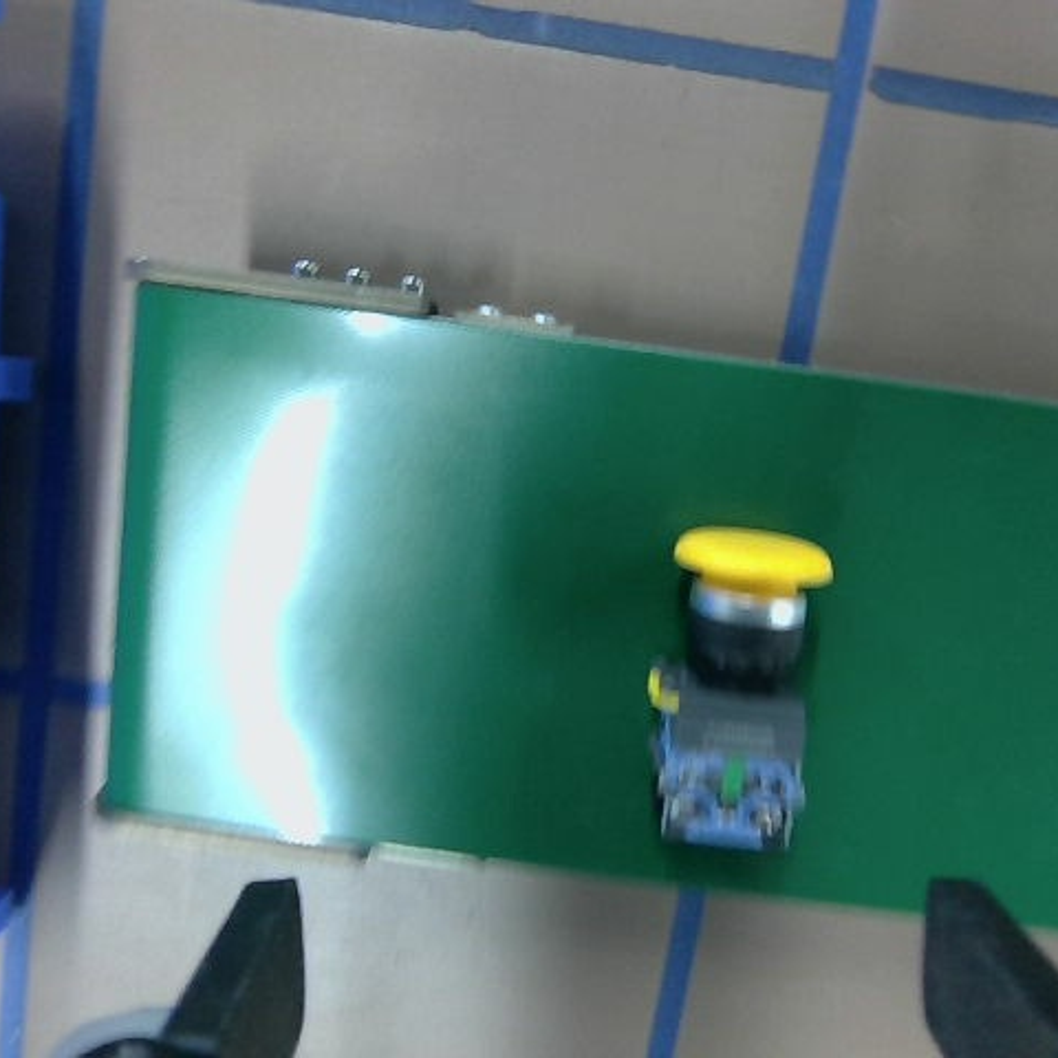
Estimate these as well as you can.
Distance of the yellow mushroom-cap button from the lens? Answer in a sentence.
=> Relative to the camera, the yellow mushroom-cap button sits at a depth of 10.6 inches.
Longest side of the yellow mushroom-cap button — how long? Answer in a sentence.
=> The longest measurement of the yellow mushroom-cap button is around 1.7 inches.
